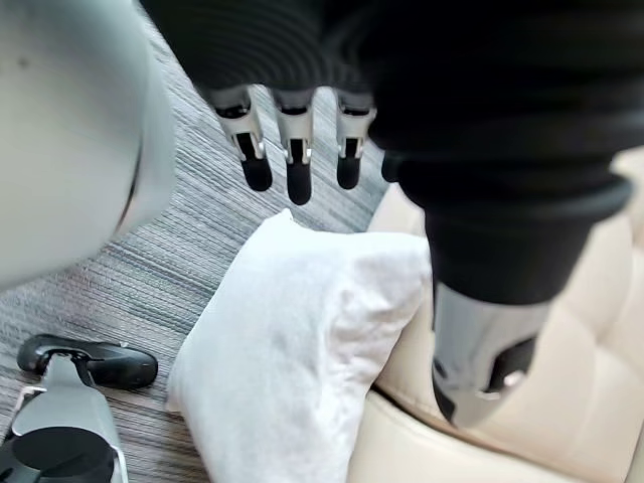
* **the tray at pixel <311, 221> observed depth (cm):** no tray visible
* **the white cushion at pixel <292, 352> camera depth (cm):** 33.8
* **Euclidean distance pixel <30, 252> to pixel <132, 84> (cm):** 8.3
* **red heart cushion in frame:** no
